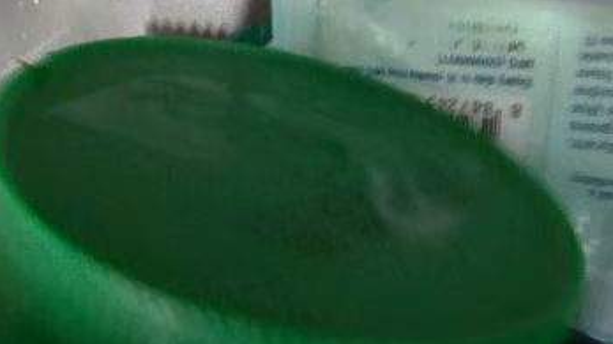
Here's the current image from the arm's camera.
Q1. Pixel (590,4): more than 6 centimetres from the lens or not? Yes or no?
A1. Yes

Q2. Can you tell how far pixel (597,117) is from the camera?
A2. 9.6 centimetres

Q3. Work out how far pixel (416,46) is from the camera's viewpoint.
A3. 10.0 centimetres

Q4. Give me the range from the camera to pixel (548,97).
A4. 9.7 centimetres

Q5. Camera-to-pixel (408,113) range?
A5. 9.9 centimetres

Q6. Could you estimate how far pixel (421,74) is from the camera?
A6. 10.1 centimetres

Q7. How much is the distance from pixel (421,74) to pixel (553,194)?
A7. 2.9 centimetres

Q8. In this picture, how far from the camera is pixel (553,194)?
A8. 9.8 centimetres

